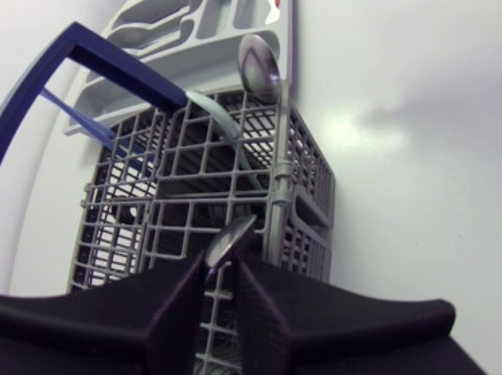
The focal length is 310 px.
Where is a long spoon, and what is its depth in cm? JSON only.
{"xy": [260, 59], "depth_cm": 13.7}
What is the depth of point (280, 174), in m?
0.128
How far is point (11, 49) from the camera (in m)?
0.544
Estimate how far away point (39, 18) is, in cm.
60.0
